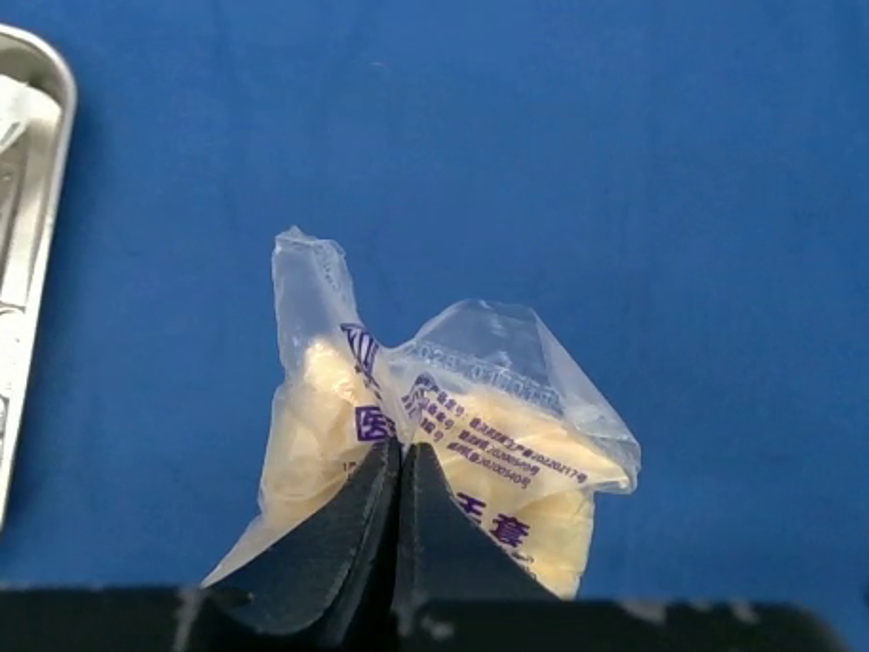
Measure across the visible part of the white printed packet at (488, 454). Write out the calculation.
Physical size ≈ 7.4 cm
Edge pixels: (272, 410), (633, 484)
Size in pixels = sqrt((633 - 272)^2 + (484 - 410)^2) = 369 px
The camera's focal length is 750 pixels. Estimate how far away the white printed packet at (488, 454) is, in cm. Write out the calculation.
Distance from the camera = focal length * physical size / size in pixels = 750 * 7.4 / 369 = 15.0 cm
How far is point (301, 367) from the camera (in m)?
0.148
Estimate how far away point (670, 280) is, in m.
0.462
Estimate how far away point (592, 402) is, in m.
0.148
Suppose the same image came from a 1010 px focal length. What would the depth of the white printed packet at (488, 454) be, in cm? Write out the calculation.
Distance from the camera = focal length * physical size / size in pixels = 1010 * 7.4 / 369 = 20.3 cm
